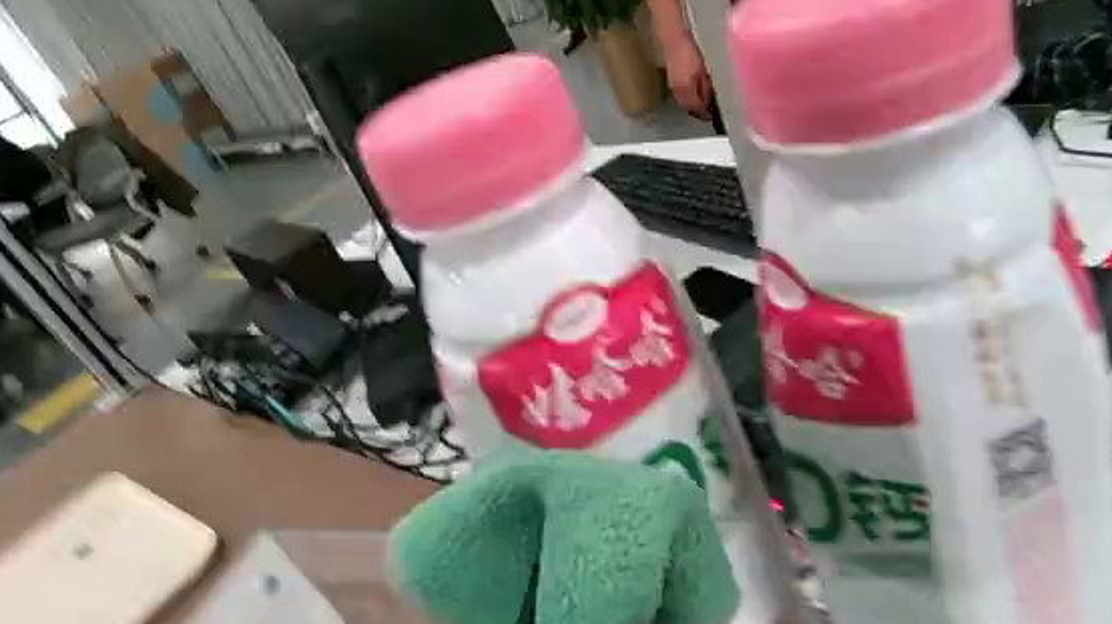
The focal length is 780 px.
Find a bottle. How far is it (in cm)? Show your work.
Pixel: (934, 348)
Opposite edges: (772, 407), (1104, 347)
Apparent size = sqrt((1104 - 772)^2 + (407 - 347)^2) = 337 px
Physical size: about 5.5 cm
Distance from the camera = focal length * physical size / apparent size = 780 * 5.5 / 337 = 12.7 cm
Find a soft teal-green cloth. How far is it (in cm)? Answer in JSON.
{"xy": [621, 534], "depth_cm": 12.9}
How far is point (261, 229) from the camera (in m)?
1.149
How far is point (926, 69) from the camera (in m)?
0.103
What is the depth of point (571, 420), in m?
0.149
